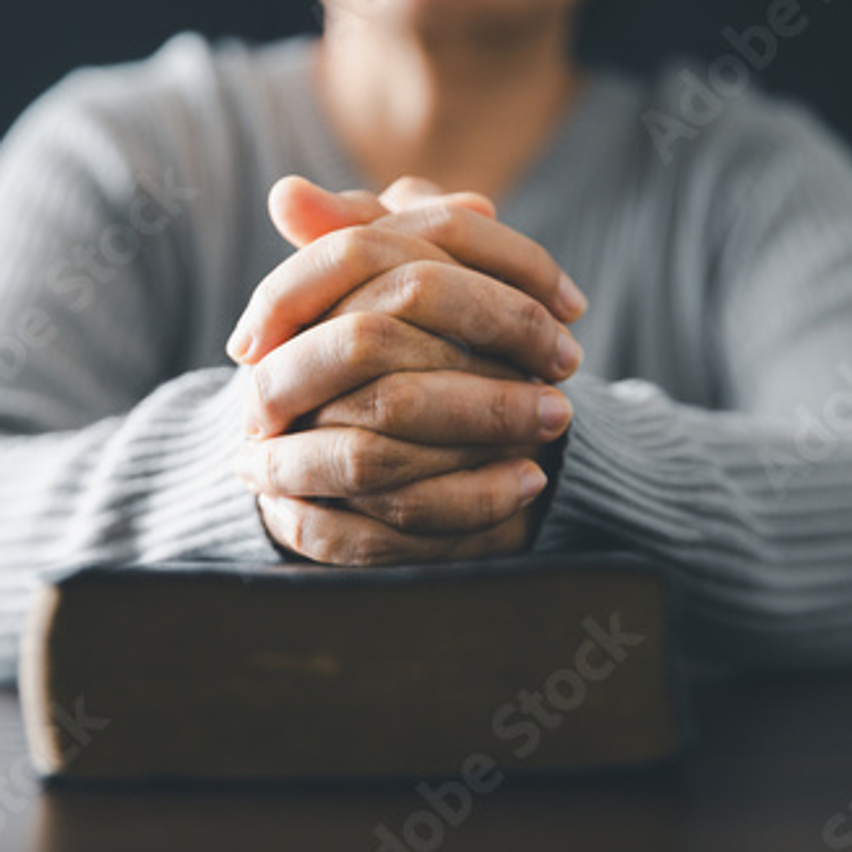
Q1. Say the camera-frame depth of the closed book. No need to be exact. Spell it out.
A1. forty-nine centimetres

